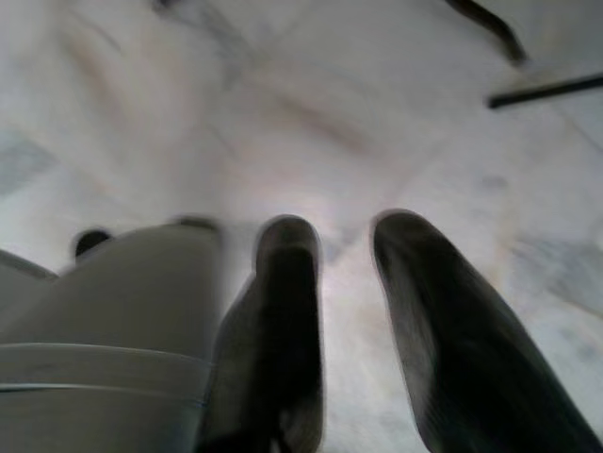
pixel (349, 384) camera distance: 64.4cm
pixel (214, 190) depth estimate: 61.3cm
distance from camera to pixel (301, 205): 62.9cm
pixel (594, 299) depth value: 68.2cm
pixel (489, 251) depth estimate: 66.0cm
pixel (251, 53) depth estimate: 61.0cm
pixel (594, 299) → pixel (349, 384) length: 46.7cm
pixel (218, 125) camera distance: 60.3cm
